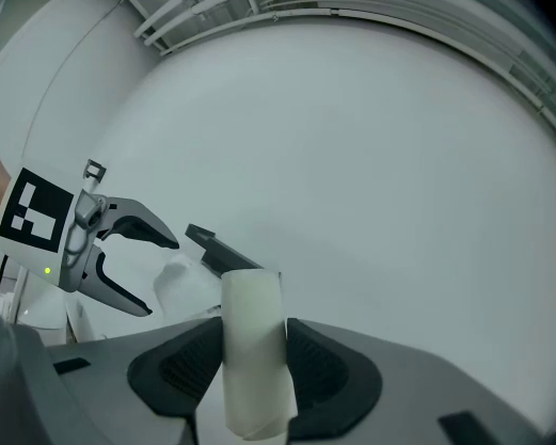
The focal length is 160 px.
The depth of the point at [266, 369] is 3 in.
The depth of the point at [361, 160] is 13 in.
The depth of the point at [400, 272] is 10 in.
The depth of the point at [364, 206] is 12 in.
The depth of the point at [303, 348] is 3 in.
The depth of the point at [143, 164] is 20 in.
